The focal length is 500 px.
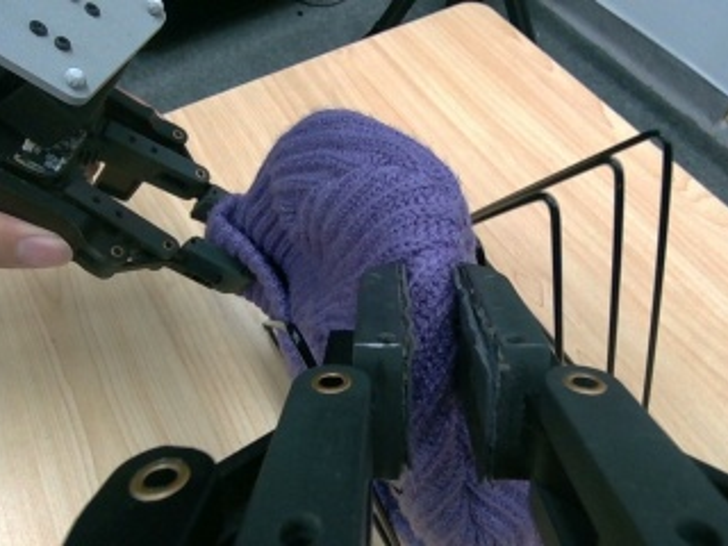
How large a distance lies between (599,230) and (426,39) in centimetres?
25.8

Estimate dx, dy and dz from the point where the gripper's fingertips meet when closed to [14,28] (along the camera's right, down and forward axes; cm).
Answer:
(-11.7, -7.9, 3.8)

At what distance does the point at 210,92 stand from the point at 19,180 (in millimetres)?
1309

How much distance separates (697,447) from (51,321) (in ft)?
1.388

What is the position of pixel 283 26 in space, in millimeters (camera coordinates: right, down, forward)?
(-245, -756, 1520)

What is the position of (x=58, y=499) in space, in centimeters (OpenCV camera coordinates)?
(-17.2, 12.7, 28.5)

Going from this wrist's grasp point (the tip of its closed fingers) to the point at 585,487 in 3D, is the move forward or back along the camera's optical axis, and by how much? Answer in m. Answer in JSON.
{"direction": "back", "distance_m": 0.057}

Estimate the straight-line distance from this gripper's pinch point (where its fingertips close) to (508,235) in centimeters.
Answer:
27.6

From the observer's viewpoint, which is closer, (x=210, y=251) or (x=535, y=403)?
(x=535, y=403)

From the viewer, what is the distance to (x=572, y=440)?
5.9 centimetres

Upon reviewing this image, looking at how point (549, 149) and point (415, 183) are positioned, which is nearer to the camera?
point (415, 183)

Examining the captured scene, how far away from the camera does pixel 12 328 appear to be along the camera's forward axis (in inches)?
13.37

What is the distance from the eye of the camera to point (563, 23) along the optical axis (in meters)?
1.462

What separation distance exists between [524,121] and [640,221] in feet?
0.430

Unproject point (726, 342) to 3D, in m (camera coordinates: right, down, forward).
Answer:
(0.247, 0.047, 0.323)

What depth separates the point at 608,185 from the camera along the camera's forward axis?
15.39 inches

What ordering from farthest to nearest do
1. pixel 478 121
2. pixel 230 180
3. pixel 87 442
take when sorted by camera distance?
pixel 478 121 → pixel 230 180 → pixel 87 442

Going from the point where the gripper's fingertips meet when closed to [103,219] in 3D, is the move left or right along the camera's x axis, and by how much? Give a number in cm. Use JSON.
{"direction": "left", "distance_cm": 12.0}

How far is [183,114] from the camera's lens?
437mm

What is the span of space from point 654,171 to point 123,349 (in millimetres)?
426

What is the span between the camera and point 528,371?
0.075m

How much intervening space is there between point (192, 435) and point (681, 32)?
4.868 feet

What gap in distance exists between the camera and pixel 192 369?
323 mm

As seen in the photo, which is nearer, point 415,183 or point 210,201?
point 415,183

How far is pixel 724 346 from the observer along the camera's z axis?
32.1 centimetres

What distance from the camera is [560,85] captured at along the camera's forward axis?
45.1cm

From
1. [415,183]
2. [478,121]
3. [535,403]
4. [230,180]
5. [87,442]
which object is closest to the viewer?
[535,403]
